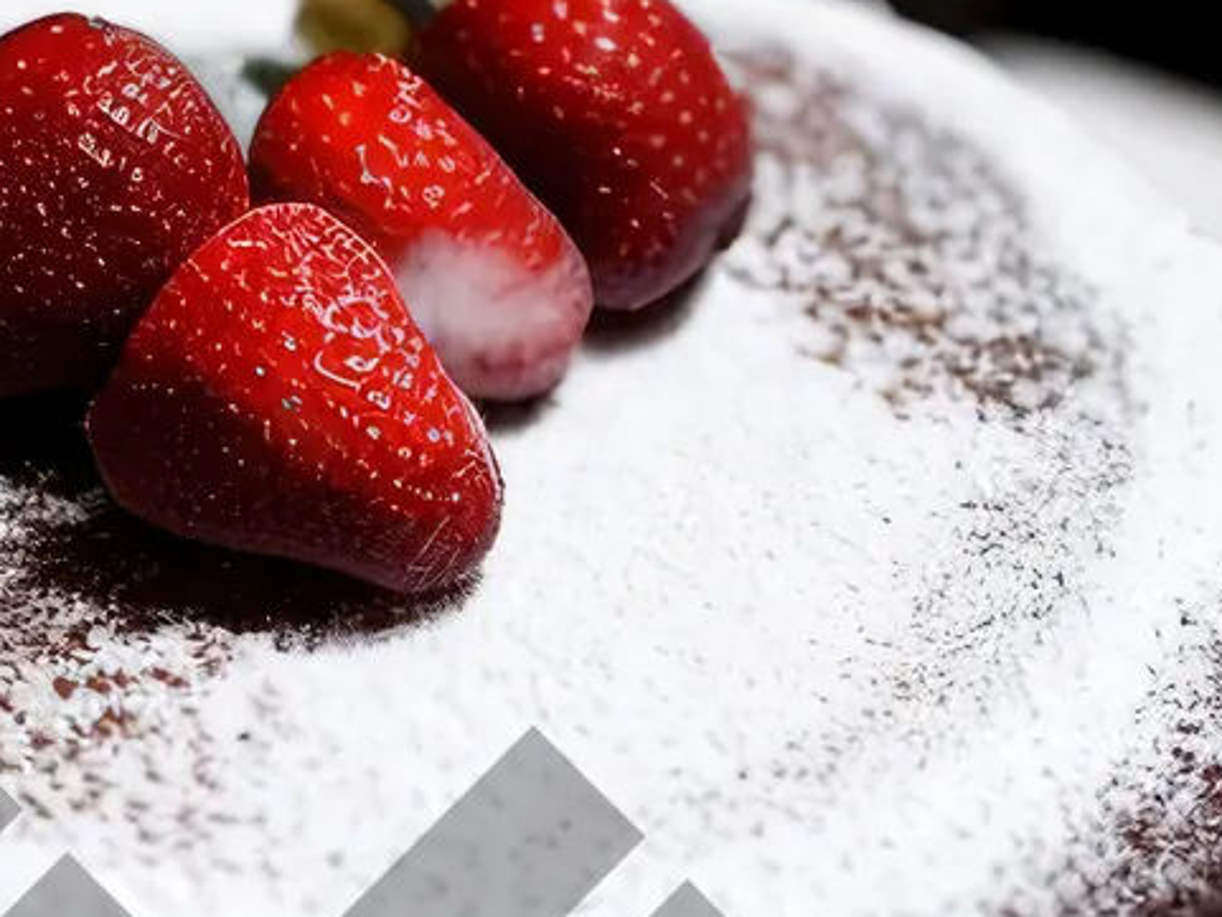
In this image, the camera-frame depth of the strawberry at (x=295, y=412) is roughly 0.527 meters.
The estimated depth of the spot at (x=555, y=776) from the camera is 0.522 meters.
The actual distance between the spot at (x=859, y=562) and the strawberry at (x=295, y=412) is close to 0.051 meters.
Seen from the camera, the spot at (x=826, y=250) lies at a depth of 0.591 meters.
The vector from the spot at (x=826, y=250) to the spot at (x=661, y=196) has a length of 0.029 meters.
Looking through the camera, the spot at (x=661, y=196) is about 0.567 meters away.
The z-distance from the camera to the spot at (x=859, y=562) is 0.548 meters.
